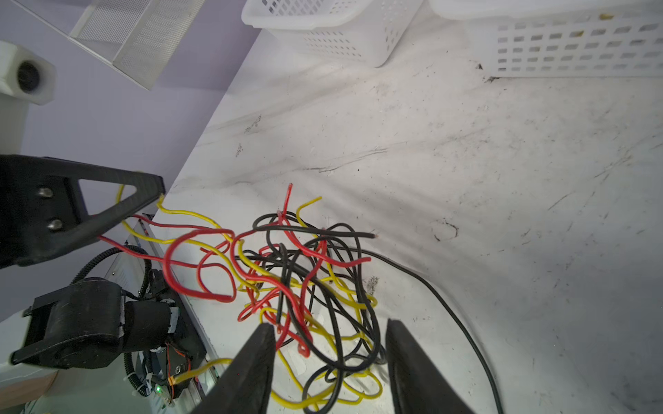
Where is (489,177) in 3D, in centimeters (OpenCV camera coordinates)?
(14.7, -2.0, 21.1)

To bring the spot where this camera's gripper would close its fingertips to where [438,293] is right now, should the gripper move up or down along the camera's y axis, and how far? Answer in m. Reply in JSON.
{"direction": "down", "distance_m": 0.026}

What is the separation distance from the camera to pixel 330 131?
332 millimetres

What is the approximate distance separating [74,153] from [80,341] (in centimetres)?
36.1

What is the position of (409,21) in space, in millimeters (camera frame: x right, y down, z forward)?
(108, -220, 306)

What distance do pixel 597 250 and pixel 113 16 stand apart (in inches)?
27.11

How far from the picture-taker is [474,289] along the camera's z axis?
0.19 m

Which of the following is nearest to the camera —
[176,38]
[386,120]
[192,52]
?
[386,120]

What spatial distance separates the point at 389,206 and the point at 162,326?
0.36m

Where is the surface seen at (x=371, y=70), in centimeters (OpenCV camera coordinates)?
(6.2, -17.2, 33.0)

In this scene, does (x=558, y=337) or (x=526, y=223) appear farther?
(x=526, y=223)

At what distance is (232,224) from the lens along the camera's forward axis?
0.38 meters

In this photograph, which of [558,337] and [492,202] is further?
[492,202]

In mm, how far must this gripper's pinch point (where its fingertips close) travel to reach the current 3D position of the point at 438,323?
146

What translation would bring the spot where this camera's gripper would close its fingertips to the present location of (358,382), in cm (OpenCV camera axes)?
(2.9, 10.5, 11.7)

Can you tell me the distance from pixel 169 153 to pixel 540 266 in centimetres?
67.0

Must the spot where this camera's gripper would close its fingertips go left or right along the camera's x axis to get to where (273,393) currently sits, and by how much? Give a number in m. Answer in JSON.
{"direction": "left", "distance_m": 0.048}

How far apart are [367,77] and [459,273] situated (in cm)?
26.2

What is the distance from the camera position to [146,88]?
0.38m

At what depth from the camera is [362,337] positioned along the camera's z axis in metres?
0.22

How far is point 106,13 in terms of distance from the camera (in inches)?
15.49

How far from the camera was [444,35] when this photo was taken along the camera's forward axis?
285mm

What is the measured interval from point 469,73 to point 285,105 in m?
0.28

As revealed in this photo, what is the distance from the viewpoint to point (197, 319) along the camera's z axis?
0.35 metres

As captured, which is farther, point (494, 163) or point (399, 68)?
point (399, 68)

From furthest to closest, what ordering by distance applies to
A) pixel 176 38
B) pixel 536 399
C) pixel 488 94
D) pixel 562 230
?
1. pixel 176 38
2. pixel 488 94
3. pixel 562 230
4. pixel 536 399

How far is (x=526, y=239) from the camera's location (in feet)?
0.60
